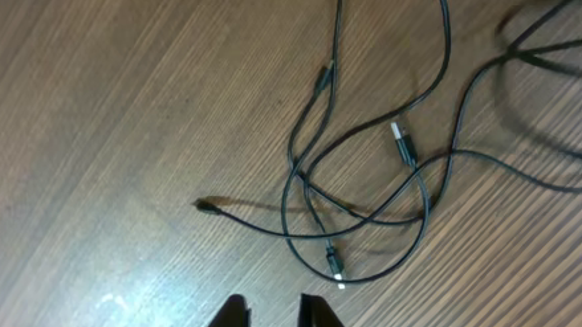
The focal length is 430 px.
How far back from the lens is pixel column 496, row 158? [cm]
30.8 cm or so.
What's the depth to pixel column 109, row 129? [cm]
I'd estimate 37.9 cm.
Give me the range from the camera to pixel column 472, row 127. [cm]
30.9 cm, roughly.
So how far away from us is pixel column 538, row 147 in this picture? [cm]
I'd estimate 30.0 cm.
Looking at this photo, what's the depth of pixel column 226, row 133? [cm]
Somewhere near 35.3 cm.
